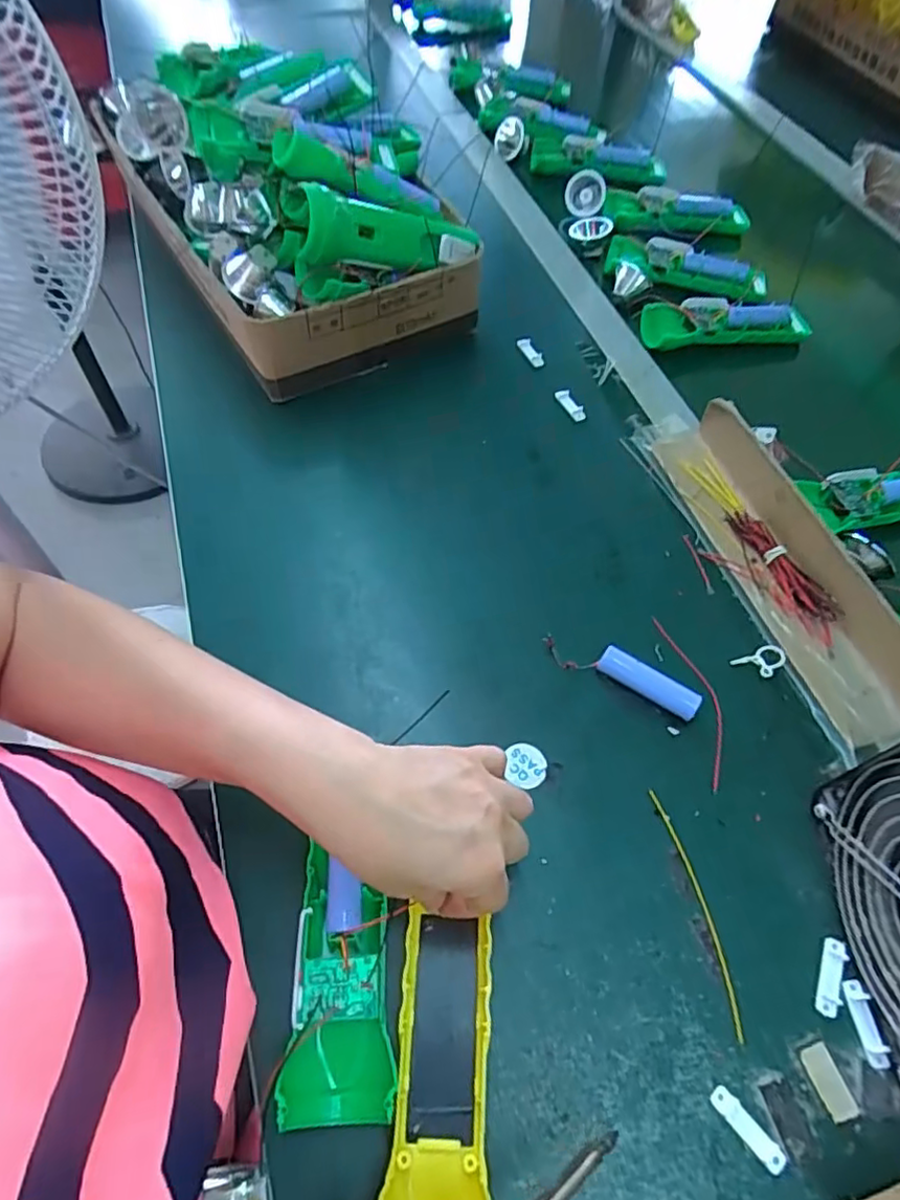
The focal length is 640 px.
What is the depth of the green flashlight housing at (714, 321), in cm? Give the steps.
Opposite edges: (638, 328), (805, 321)
Physical span ≈ 16.3 cm
Span in the image = √((805 − 638)² + (328 − 321)²) = 167 px
Depth = focal length × physical span ÷ span in the image = 640 × 16.3 ÷ 167 = 62.5 cm
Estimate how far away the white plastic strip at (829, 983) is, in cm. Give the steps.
Opposite edges: (837, 940), (826, 1018)
Physical span ≈ 4.1 cm
Span in the image = √((837 − 826)² + (1018 − 940)²) = 79 px
Depth = focal length × physical span ÷ span in the image = 640 × 4.1 ÷ 79 = 33.2 cm
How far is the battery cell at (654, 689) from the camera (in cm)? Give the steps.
Opposite edges: (601, 655), (698, 712)
Physical span ≈ 7.2 cm
Span in the image = √((698 − 601)² + (712 − 655)²) = 113 px
Depth = focal length × physical span ÷ span in the image = 640 × 7.2 ÷ 113 = 40.8 cm
